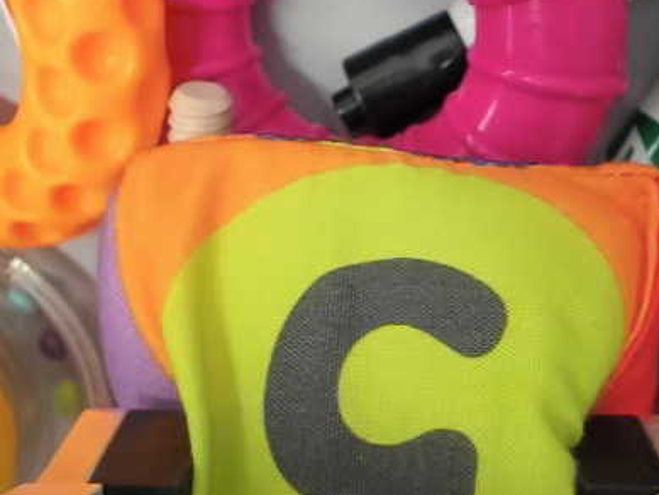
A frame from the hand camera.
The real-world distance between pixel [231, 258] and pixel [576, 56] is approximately 3 inches.
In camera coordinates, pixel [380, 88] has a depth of 6 inches.
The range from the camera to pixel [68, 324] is 8 inches.
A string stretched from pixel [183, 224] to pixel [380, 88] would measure 3 inches.
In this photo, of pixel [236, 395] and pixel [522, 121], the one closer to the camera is pixel [236, 395].
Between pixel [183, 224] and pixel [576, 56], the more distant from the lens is pixel [576, 56].
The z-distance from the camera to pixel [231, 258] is 4 inches.
